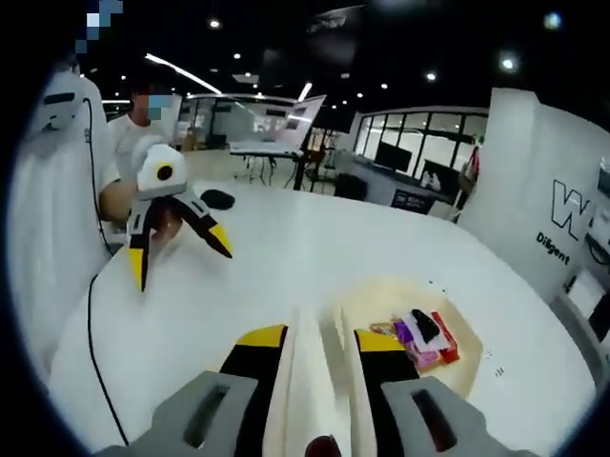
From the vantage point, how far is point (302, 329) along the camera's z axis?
0.213 meters

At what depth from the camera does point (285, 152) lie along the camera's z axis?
66.8cm

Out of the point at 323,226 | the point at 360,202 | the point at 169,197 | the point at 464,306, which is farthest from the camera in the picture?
the point at 360,202

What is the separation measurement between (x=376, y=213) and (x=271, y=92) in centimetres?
535.6

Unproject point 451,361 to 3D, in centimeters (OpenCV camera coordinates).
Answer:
(16.9, 15.5, 17.6)

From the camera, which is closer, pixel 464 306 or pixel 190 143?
pixel 464 306

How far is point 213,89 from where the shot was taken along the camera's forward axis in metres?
3.796

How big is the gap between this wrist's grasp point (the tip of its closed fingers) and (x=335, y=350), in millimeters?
97

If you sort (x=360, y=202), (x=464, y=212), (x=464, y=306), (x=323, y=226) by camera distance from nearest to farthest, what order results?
(x=464, y=306) < (x=323, y=226) < (x=360, y=202) < (x=464, y=212)

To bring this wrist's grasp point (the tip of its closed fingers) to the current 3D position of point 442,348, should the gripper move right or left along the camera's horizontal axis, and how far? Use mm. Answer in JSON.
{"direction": "right", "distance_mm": 140}

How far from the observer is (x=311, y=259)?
0.346 m

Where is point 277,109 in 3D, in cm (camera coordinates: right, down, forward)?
(-102.5, -338.9, 443.6)

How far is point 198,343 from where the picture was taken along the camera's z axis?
16.0cm

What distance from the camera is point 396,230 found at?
0.565 m

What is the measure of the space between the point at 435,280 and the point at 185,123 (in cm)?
627.3

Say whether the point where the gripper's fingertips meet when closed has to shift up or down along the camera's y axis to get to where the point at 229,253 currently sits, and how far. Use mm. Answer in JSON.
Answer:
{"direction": "up", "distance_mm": 35}

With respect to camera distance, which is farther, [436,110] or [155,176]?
[436,110]

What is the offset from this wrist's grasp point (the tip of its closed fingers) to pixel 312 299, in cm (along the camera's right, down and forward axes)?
(-1.8, 2.7, 13.5)

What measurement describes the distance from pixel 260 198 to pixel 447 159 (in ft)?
13.267

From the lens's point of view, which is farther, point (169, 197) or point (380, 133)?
point (380, 133)

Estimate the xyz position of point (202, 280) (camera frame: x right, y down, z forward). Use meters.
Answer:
(-0.156, 0.058, 0.240)

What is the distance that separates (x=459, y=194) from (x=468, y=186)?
0.176 meters

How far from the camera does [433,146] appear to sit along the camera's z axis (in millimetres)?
3517

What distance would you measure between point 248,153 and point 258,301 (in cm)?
55.1

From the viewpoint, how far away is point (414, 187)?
2.053 metres

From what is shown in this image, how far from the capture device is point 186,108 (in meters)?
3.822

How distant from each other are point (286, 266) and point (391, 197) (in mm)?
2095
